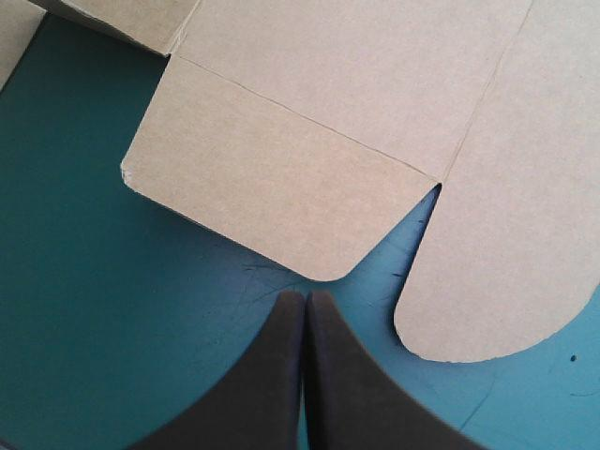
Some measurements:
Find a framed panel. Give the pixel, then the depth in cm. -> no framed panel in view
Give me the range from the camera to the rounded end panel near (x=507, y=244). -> 26.7 centimeters
